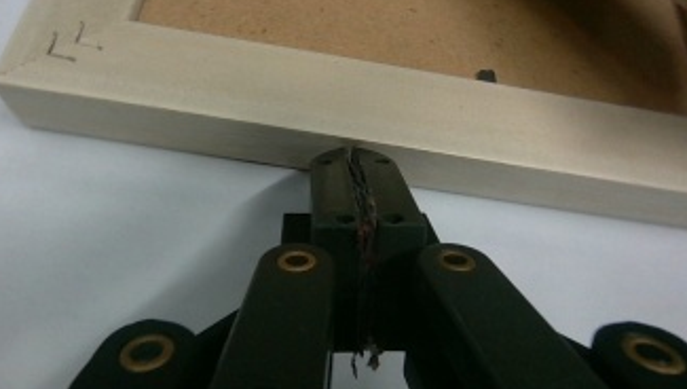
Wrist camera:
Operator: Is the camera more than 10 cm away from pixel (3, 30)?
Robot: yes
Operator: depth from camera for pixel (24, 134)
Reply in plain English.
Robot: In this image, the depth of pixel (24, 134) is roughly 14.3 cm.
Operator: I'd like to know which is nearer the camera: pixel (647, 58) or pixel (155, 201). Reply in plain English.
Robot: Comparing how far pixel (647, 58) and pixel (155, 201) are from the camera, the nearer is pixel (155, 201).
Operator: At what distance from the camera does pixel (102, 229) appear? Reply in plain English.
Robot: The depth of pixel (102, 229) is 13.7 cm.
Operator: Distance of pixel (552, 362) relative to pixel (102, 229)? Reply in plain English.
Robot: The distance of pixel (102, 229) from pixel (552, 362) is about 12.8 cm.
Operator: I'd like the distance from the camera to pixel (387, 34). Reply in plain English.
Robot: From the lens, pixel (387, 34) is about 18.2 cm away.
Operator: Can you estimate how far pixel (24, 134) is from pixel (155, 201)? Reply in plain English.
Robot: A straight line from pixel (155, 201) to pixel (24, 134) would be 5.1 cm long.
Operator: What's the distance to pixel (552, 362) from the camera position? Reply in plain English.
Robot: In camera coordinates, pixel (552, 362) has a depth of 5.6 cm.
